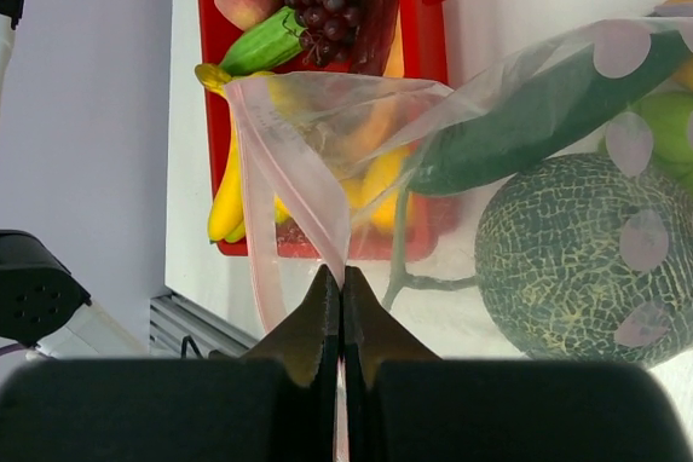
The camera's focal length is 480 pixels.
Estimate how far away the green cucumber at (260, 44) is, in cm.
51.2
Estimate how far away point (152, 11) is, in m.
0.760
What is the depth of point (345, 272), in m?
0.133
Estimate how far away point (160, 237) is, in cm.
84.3
